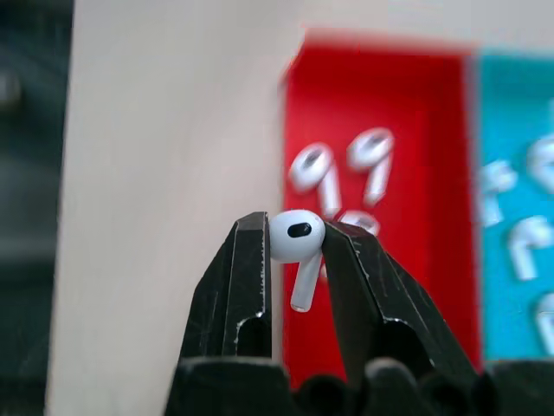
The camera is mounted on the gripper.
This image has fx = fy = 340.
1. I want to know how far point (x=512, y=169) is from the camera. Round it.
18 cm
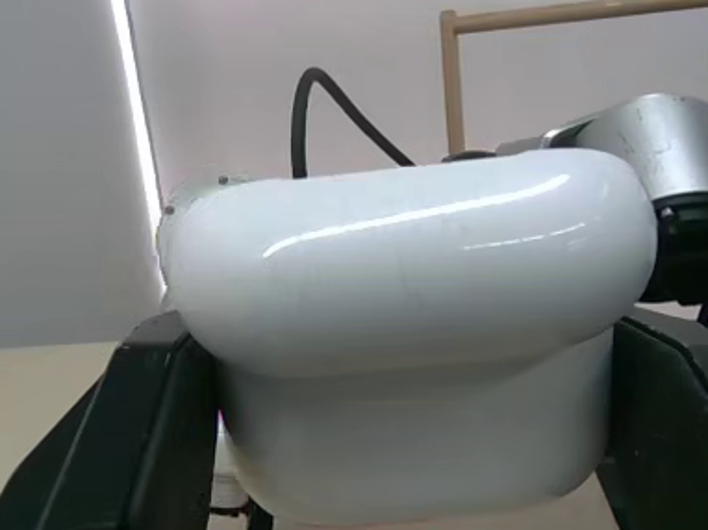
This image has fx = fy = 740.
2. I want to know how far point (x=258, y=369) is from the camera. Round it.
8 cm
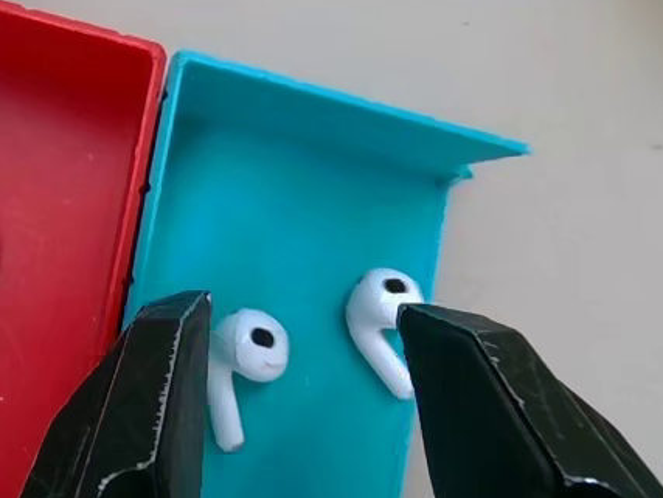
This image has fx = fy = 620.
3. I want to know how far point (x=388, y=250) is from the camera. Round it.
14 cm
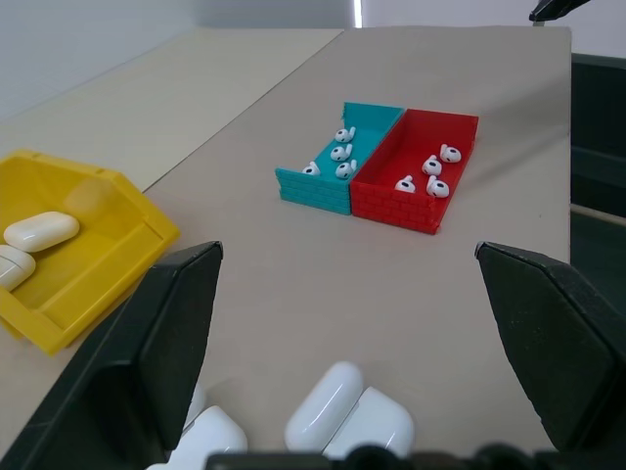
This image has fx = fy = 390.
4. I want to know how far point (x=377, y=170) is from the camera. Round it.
35 cm
